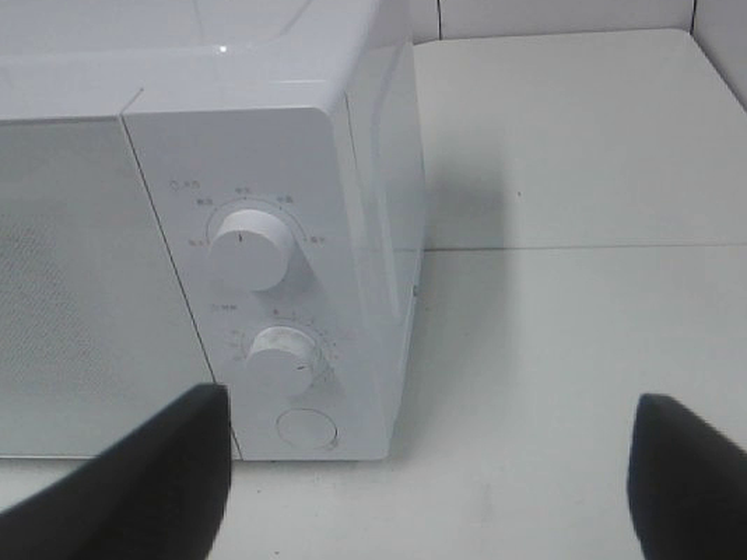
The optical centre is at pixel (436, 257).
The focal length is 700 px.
Query: Suppose the fingertips of the gripper sit at the origin. Along the camera axes, x right, y down, z forward, where is the numbered dial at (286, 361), in cm?
Result: [-7.8, 2.3, 23.8]
Query: What are the components, in cm, of the vector that starts at the fingertips and ends at the round button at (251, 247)? Use camera axes x right, y down, z forward.
Result: [-8.5, -3.5, 19.7]
